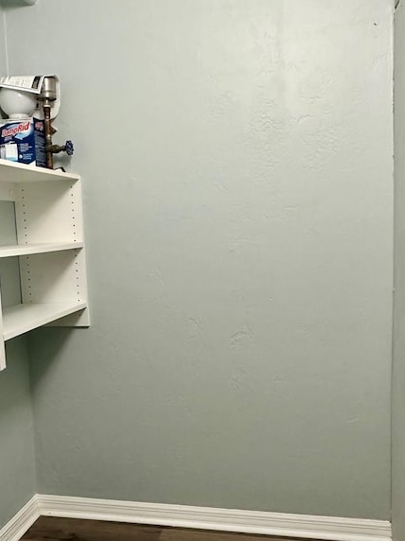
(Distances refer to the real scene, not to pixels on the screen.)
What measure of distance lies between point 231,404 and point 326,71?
1.38 metres

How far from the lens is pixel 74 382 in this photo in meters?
2.34

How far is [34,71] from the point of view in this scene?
2298 millimetres

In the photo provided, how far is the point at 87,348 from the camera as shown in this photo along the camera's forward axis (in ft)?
7.61

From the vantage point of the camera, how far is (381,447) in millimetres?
2126

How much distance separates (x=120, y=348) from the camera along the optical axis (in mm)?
2290

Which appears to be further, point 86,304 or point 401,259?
point 86,304

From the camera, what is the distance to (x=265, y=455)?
2.20 metres

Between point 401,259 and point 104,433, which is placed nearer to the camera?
point 401,259

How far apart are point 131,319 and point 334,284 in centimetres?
86

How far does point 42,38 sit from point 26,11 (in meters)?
0.13

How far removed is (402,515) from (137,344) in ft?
3.97

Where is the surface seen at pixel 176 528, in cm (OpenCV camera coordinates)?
(-11, 112, 224)

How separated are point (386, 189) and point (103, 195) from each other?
115 centimetres

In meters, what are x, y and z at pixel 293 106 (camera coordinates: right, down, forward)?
(0.35, -0.64, 2.11)

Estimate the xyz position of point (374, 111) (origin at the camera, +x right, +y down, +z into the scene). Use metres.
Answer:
(0.65, -0.60, 2.07)

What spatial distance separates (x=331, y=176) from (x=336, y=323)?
0.58m

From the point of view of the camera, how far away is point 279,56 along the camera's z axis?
6.92ft

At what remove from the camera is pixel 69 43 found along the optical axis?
2.25 meters

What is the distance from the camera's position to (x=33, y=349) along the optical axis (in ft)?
7.77
